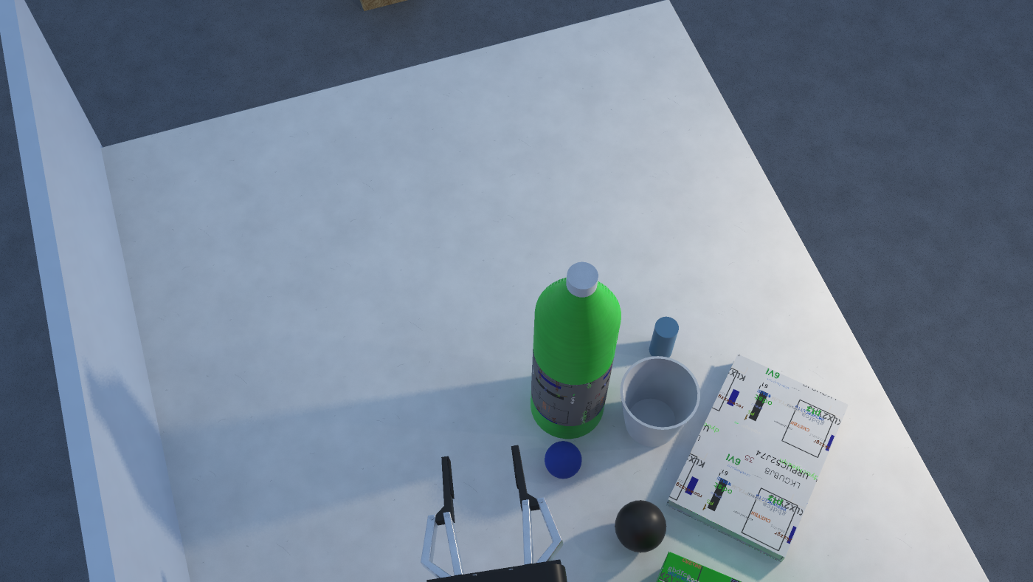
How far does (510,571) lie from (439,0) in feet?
6.51

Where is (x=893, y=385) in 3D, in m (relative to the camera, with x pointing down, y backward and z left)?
(0.190, -2.251, -0.762)

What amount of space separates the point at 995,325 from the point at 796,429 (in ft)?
4.01

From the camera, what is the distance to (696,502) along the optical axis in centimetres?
125.6

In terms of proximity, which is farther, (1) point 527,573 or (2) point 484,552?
(2) point 484,552

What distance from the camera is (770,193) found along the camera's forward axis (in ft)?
4.87

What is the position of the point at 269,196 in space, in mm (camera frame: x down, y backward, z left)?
(-125, -1475, 327)

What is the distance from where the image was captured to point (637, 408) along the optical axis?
1328mm

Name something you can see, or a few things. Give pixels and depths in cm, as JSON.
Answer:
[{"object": "bottle", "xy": [573, 352], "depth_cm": 110.9}]

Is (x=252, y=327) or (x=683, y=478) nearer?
(x=683, y=478)

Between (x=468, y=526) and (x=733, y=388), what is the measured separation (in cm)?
35.3

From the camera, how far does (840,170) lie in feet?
8.22

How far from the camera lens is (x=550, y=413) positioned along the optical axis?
1.26m

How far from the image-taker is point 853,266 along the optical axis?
2.38m

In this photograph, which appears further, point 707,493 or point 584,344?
point 707,493

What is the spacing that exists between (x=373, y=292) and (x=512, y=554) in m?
0.38

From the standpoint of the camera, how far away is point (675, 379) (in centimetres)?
128.7

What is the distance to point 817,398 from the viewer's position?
1.32m
